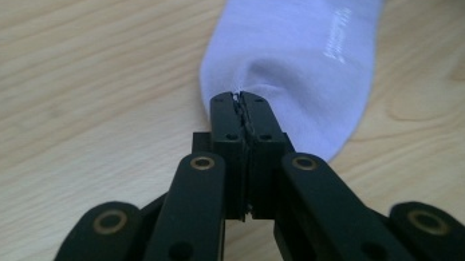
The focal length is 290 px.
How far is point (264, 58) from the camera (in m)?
0.121
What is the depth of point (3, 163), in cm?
12.8
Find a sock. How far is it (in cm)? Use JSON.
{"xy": [298, 40], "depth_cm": 13.2}
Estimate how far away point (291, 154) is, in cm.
7.2
